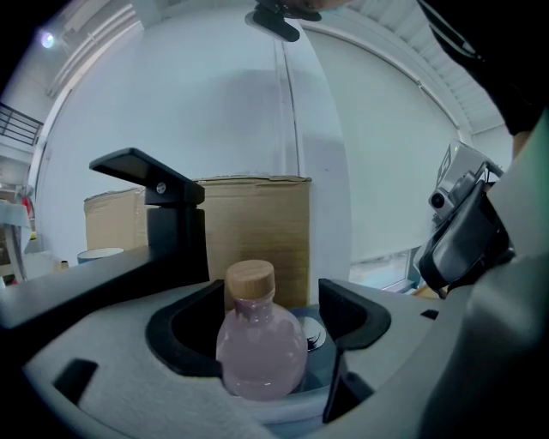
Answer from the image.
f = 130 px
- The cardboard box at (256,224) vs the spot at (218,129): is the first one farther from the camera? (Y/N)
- N.
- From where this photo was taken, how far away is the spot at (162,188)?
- About 0.080 m.
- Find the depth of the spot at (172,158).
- About 0.211 m.
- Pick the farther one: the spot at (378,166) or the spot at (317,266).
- The spot at (378,166).
